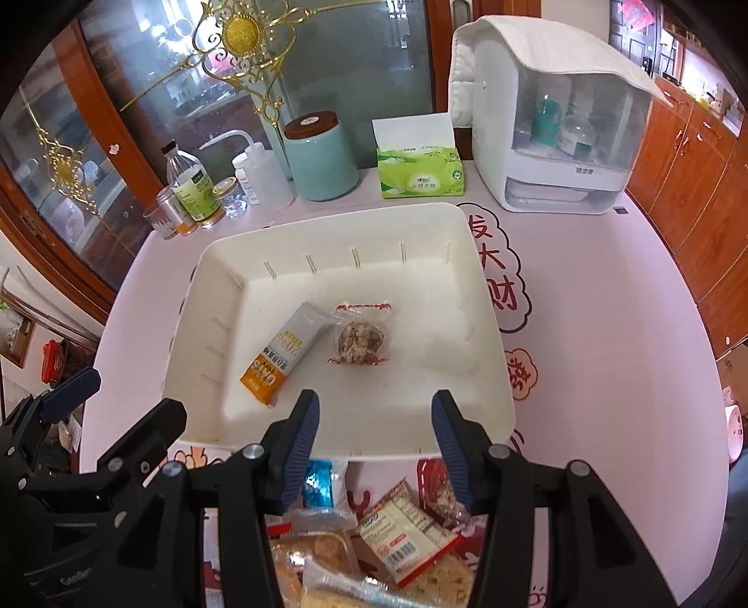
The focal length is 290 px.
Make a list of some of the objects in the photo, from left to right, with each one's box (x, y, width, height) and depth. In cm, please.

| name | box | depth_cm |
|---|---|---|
| bottle with green label | [162, 140, 63, 88] | 38.4 |
| white storage box | [163, 203, 352, 255] | 34.8 |
| small glass jar | [213, 176, 36, 41] | 43.1 |
| white squeeze bottle | [235, 142, 60, 67] | 38.2 |
| orange and white snack bar | [240, 302, 97, 104] | 28.9 |
| teal canister | [284, 111, 75, 90] | 37.3 |
| blue foil snack packet | [289, 460, 69, 71] | 21.0 |
| round snack in clear wrapper | [330, 302, 62, 63] | 28.7 |
| white and red snack packet | [357, 479, 105, 109] | 18.7 |
| green tissue pack | [373, 113, 91, 86] | 37.1 |

